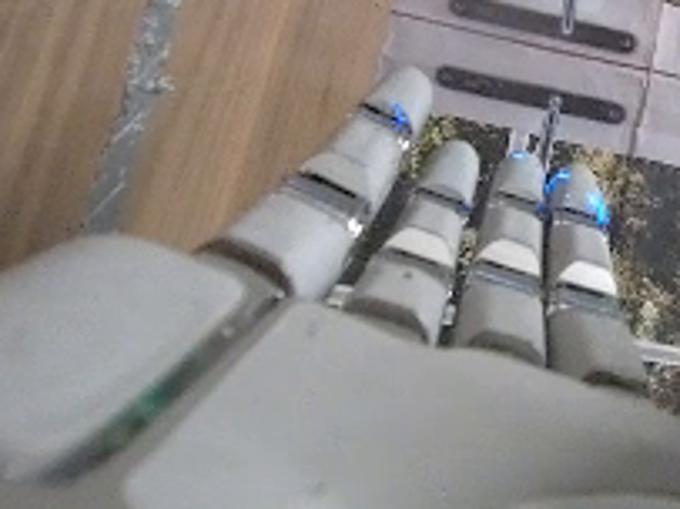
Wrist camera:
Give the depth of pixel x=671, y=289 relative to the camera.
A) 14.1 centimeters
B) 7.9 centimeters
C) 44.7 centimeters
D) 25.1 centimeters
C)
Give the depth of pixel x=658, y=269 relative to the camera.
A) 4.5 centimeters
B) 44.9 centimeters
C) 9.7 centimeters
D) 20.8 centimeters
B)
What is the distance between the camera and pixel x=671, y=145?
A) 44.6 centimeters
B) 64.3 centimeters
A)
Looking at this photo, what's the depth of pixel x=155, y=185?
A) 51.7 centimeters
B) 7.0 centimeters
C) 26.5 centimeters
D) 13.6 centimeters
C)
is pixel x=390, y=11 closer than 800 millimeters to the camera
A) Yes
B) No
A)
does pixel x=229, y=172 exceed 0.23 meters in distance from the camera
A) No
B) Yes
B)
